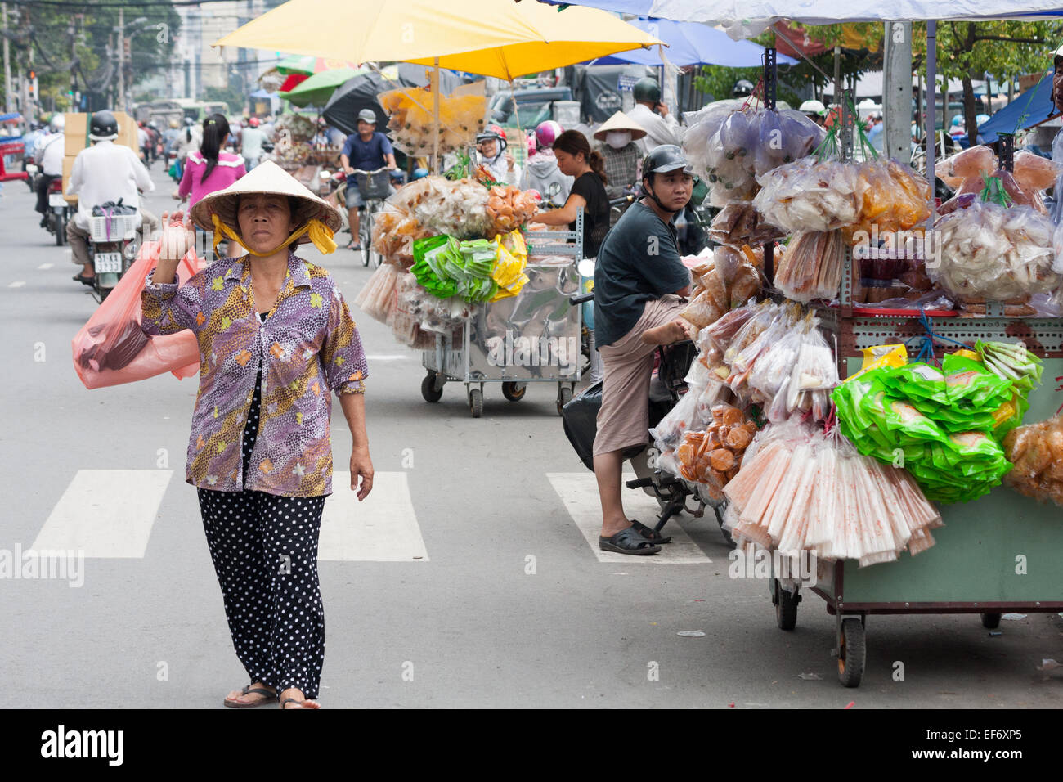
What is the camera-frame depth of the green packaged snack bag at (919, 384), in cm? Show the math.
Edge pixels: (881, 376), (946, 386)
Physical size across the line of sight ≈ 21.6 cm
Apparent size = √((946 - 881)² + (386 - 376)²) = 66 px
Focal length ≈ 1430 px
Depth = focal length × physical size / apparent size = 1430 × 21.6 / 66 = 468.0 cm
